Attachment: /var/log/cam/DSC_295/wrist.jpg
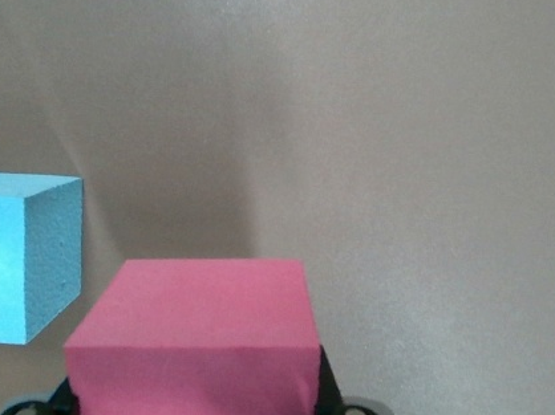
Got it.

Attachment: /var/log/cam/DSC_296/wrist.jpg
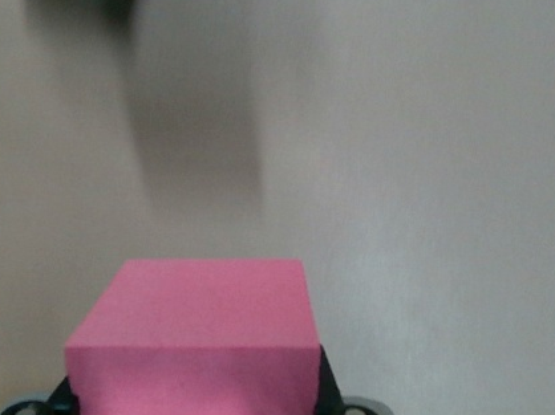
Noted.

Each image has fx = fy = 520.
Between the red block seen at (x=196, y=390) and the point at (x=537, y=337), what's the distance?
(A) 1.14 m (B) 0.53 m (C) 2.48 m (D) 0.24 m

(D)

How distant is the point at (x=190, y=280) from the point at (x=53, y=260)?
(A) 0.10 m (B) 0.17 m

(B)

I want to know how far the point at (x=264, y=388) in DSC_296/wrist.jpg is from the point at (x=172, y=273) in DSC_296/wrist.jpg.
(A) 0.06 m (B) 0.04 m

(A)

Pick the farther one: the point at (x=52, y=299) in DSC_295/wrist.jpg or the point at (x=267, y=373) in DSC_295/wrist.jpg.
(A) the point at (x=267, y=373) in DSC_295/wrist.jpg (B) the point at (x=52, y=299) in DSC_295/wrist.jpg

(B)

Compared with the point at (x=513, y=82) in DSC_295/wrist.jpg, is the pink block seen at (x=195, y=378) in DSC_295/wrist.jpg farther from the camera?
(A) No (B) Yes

(A)

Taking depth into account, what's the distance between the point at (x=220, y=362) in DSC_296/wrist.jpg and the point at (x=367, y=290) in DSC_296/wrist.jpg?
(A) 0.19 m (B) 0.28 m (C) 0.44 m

(A)

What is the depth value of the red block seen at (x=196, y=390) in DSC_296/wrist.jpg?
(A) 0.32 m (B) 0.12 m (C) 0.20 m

(B)

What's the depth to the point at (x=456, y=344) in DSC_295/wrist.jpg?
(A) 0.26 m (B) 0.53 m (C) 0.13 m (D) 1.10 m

(A)

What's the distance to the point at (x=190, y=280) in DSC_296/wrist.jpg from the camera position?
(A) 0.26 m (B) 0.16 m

(B)

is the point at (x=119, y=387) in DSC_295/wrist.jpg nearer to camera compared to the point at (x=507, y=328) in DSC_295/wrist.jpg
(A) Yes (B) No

(A)

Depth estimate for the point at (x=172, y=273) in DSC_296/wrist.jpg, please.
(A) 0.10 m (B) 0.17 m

(B)

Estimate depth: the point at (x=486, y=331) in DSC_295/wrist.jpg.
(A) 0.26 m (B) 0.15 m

(A)

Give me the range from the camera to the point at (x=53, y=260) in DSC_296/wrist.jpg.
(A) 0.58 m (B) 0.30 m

(B)

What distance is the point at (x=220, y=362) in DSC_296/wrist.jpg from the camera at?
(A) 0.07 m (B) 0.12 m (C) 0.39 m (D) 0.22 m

(B)

